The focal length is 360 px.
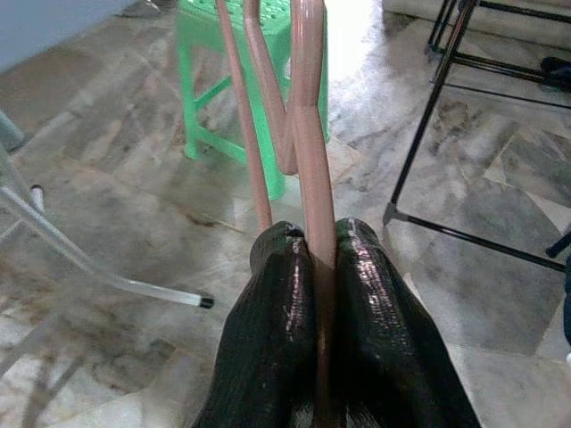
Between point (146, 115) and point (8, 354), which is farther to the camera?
point (146, 115)

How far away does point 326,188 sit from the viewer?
7.7 centimetres

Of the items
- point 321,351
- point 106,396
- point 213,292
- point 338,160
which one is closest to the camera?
point 321,351

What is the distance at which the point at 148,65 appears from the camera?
4.170ft

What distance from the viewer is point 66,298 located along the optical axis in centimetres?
79.8

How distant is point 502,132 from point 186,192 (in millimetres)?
994

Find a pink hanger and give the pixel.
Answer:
(303, 115)

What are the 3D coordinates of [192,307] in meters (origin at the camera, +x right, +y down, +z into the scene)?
(-0.212, 0.216, 0.800)

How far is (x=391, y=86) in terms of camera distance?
126.8cm

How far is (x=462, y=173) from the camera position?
41.21 inches

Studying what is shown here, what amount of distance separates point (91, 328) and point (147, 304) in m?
0.120

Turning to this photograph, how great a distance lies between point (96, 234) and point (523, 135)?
1.281 metres

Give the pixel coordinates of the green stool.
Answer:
(201,31)

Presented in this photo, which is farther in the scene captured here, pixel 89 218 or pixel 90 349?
pixel 89 218

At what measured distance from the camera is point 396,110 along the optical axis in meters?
1.196

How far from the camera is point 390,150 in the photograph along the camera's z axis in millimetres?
1091

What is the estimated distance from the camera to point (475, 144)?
1116mm

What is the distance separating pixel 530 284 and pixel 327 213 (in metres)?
0.990

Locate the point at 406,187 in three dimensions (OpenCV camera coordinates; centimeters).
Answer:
(33.1, -6.2, 100.9)
